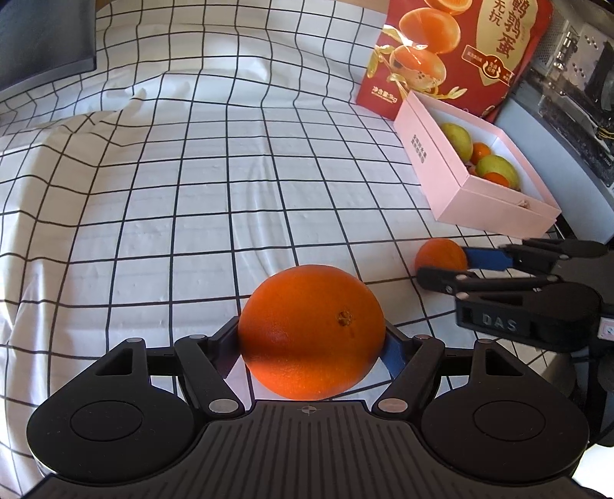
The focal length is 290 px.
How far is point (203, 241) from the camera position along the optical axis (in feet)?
0.70

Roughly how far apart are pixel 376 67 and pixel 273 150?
22.9cm

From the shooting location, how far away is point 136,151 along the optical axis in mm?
258

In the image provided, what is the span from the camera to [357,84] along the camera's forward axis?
39.9cm

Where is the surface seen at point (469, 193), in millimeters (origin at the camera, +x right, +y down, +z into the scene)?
(163, -59, 251)

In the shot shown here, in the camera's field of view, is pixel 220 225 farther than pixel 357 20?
No

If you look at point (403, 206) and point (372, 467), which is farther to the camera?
point (403, 206)

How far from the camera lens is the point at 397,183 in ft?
1.01

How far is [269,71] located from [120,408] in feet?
1.29

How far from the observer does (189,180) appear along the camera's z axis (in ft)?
0.81

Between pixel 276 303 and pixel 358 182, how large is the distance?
216 mm

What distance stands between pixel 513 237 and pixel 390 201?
0.19 meters

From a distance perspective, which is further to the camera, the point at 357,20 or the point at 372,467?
the point at 357,20

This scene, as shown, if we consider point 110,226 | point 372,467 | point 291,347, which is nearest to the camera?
point 372,467

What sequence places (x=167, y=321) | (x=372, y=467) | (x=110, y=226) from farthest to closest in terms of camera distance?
1. (x=110, y=226)
2. (x=167, y=321)
3. (x=372, y=467)

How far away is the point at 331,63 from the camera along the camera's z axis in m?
0.38

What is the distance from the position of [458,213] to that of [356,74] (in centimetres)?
29.4

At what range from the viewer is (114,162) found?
24.2cm

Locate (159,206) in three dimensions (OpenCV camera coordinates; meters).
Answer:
(-0.128, -0.040, 0.224)

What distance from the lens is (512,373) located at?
0.216ft

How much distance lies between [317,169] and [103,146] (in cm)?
24.4

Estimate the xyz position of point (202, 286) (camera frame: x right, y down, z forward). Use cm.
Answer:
(-7.3, 2.4, 19.2)

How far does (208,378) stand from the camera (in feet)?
0.23
